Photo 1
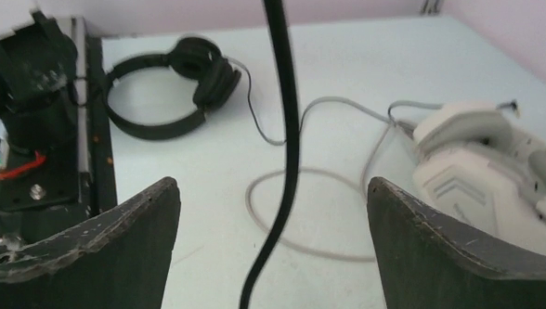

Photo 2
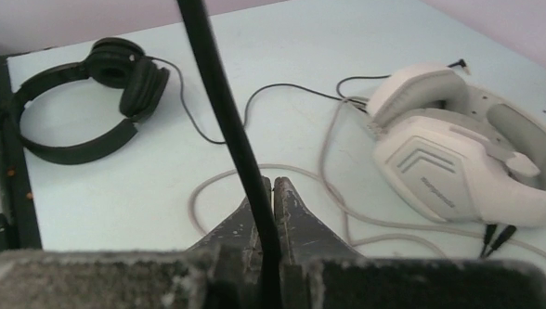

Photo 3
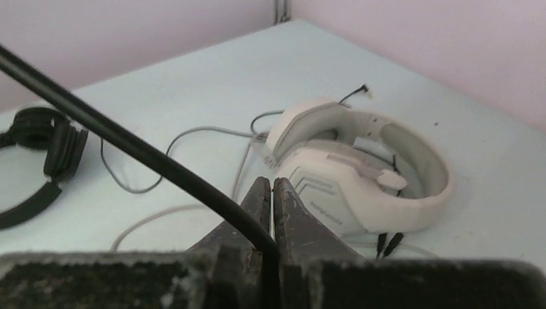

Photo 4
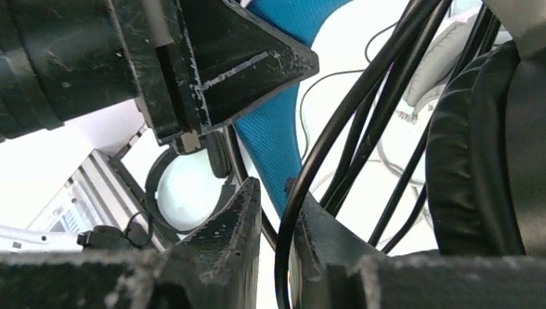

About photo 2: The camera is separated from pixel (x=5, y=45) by 0.61 m.
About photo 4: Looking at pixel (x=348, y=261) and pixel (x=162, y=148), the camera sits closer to pixel (x=348, y=261).
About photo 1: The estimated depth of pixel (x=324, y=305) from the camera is 0.36 m.
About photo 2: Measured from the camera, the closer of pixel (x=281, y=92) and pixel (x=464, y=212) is pixel (x=464, y=212).
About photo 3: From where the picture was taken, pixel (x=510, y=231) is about 0.44 m away.
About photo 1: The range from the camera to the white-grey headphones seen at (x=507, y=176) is 0.36 m.
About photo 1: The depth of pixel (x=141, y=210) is 0.11 m.
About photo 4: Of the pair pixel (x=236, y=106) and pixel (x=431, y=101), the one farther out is pixel (x=431, y=101).
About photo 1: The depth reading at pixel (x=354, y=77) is 0.63 m.
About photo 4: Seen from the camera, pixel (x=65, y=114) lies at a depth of 0.16 m.
